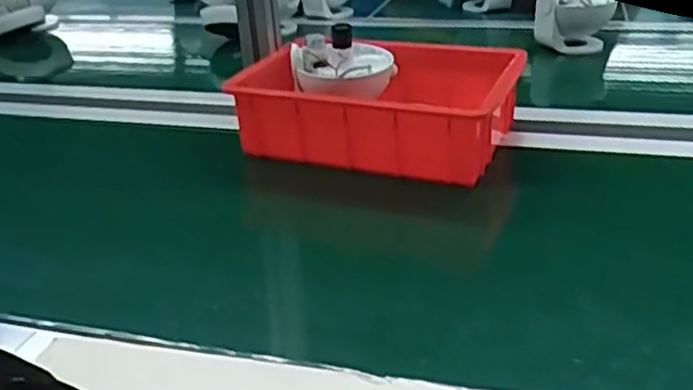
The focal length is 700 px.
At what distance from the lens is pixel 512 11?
1.271 metres

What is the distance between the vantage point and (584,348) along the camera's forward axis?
478mm

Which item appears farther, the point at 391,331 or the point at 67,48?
the point at 67,48

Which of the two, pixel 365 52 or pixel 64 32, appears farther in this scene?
pixel 64 32

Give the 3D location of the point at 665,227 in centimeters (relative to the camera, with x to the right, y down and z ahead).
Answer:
(28.6, 2.9, 63.1)

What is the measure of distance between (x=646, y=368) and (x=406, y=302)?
0.382 meters

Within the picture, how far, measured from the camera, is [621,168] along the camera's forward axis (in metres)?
0.708

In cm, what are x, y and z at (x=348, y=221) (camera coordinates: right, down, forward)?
(0.3, 3.0, 78.8)

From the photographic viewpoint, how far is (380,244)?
2.615 ft

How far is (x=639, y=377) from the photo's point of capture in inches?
17.61

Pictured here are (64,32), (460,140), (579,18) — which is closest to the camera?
(460,140)

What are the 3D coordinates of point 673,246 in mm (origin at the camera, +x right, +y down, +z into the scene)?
(277, 44, 596)

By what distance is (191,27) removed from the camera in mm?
1473

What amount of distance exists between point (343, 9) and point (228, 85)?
60.1cm

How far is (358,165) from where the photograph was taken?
0.705 meters

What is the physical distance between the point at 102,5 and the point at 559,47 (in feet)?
2.882

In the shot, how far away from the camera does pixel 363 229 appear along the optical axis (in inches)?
31.08

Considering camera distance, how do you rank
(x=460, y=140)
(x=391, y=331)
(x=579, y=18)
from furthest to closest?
(x=579, y=18) > (x=391, y=331) > (x=460, y=140)

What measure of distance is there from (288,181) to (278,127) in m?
0.067

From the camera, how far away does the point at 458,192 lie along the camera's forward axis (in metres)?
0.784

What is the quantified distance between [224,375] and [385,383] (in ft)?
0.339

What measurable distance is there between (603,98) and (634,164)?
16.78 inches
